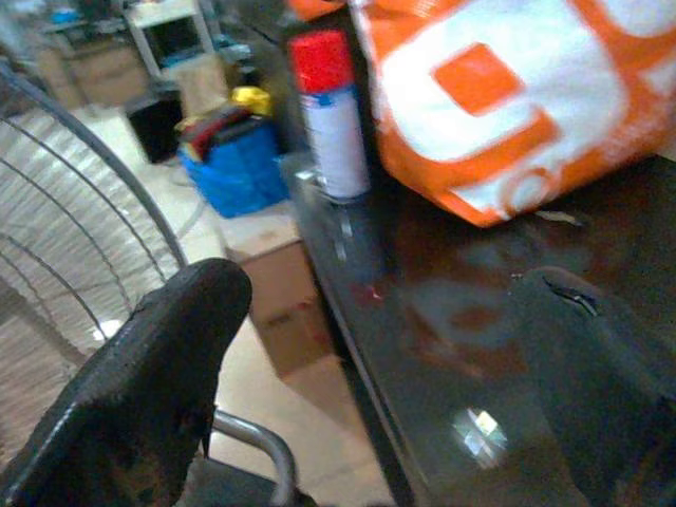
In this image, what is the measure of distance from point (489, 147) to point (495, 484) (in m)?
0.281

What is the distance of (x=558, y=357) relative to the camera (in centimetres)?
7.7

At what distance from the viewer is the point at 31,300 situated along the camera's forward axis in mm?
298

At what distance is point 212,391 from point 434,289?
347 millimetres

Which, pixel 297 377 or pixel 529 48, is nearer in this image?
pixel 529 48

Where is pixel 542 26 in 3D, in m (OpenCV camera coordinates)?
(0.165, -0.190, 0.349)

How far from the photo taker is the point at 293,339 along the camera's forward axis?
998mm

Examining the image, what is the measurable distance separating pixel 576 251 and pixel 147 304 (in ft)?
1.375

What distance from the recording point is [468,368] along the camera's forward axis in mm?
337

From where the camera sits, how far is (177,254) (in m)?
0.295

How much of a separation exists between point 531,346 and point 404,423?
0.816 feet

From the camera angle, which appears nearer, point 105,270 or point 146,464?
point 146,464

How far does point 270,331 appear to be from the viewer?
962mm

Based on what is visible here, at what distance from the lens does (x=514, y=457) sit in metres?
0.278

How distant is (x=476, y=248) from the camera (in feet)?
1.443

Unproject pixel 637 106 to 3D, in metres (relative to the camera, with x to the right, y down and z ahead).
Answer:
(0.287, -0.146, 0.412)

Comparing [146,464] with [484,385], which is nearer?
[146,464]
